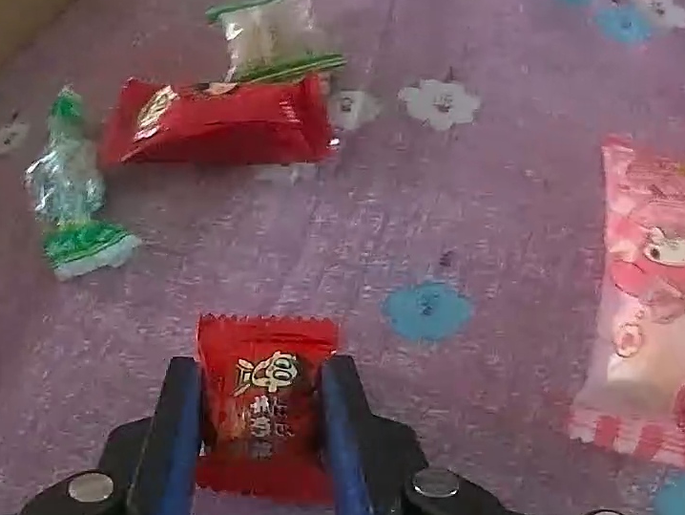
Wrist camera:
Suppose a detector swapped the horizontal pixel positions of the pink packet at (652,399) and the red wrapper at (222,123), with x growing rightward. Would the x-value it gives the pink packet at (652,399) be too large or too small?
too small

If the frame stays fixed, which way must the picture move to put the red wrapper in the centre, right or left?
right

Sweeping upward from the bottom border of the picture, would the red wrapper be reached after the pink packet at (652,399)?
yes

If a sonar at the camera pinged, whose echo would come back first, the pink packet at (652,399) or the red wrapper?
the pink packet

